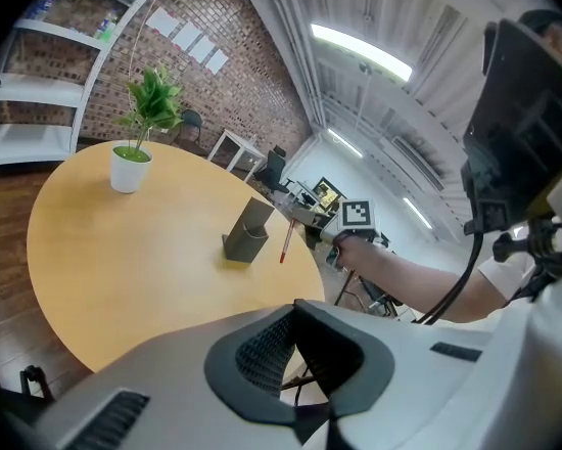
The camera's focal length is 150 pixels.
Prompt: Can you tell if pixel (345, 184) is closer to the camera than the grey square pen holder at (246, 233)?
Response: no

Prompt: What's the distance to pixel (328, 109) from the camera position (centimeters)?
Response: 307.7 centimeters

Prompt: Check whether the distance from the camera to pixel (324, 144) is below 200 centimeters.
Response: no

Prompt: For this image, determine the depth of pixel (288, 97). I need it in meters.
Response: 2.792 meters

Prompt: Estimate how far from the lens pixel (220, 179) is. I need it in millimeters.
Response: 737 millimeters

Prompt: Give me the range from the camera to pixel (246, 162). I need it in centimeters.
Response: 358.8 centimeters

